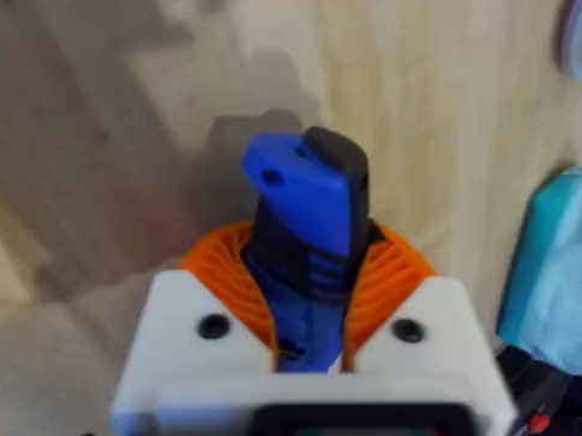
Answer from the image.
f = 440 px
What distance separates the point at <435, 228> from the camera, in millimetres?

The point at <435, 228> sits about 305 millimetres away.

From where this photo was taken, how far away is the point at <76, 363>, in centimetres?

Close to 18.4 centimetres.

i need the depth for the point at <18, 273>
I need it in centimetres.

The camera is 15.3 centimetres from the point at <18, 273>.

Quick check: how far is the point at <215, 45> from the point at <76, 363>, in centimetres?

I get 13.8 centimetres.

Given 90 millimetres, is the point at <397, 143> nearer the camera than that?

No.

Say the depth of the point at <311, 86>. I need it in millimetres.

About 186 millimetres from the camera.

